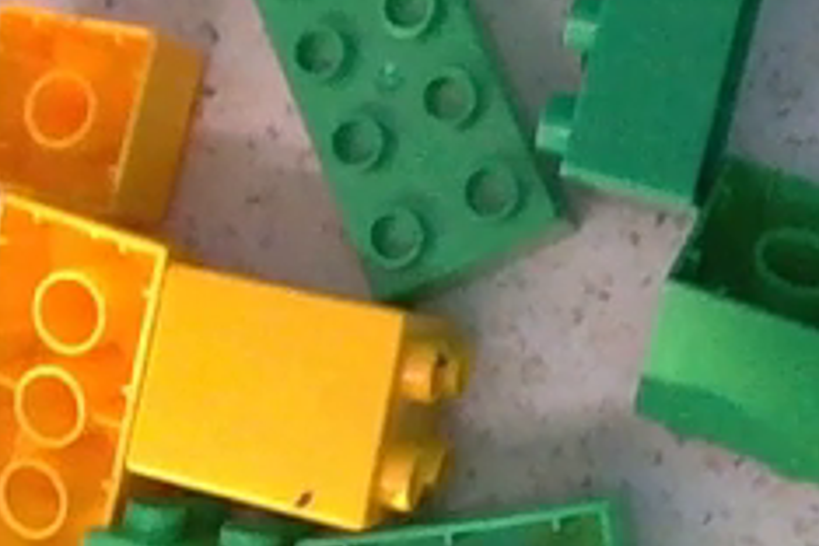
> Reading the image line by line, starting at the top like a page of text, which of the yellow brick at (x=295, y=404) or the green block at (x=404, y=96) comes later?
The yellow brick
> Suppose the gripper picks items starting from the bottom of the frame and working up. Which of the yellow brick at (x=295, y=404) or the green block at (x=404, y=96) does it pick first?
The yellow brick
